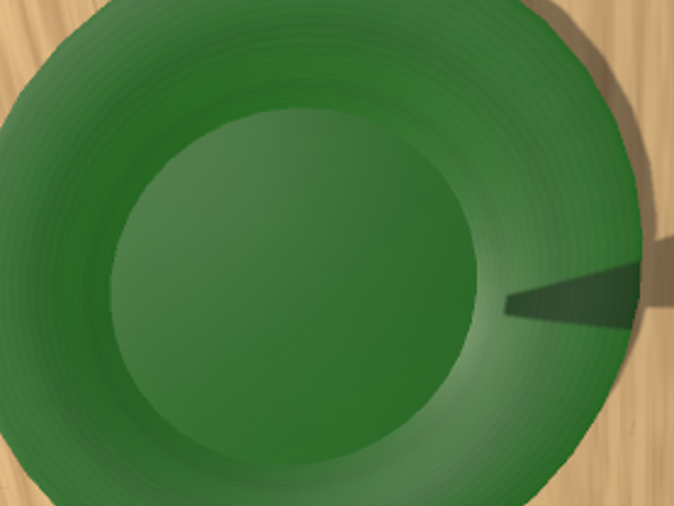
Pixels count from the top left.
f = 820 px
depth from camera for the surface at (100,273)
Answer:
The distance between the lens and the surface at (100,273) is 24.1cm.
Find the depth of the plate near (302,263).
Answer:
Measured from the camera, the plate near (302,263) is 25.3cm away.
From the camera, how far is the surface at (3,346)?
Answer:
The scene depth at the surface at (3,346) is 22.9cm.
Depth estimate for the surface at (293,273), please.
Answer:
From where the picture was taken, the surface at (293,273) is about 25.3cm away.
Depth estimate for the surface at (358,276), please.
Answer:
In camera coordinates, the surface at (358,276) has a depth of 25.7cm.
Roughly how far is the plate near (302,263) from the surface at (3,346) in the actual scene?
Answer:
The distance separating the plate near (302,263) and the surface at (3,346) is roughly 9.3cm.
